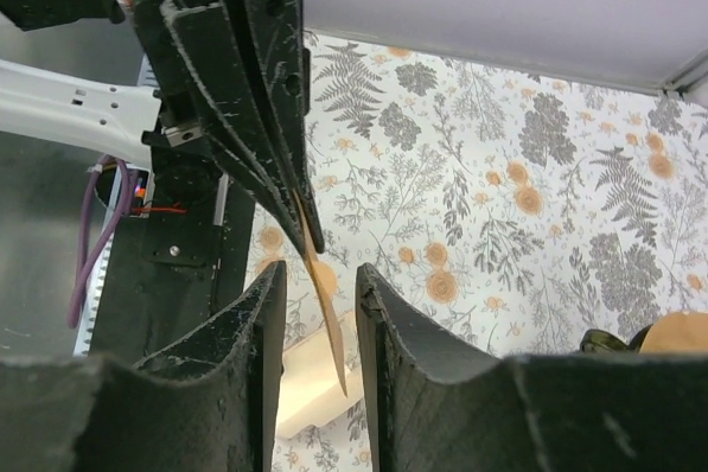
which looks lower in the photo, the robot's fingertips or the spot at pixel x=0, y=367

The spot at pixel x=0, y=367

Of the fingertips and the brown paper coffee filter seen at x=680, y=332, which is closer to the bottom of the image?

The brown paper coffee filter seen at x=680, y=332

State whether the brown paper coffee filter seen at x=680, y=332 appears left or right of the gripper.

Right

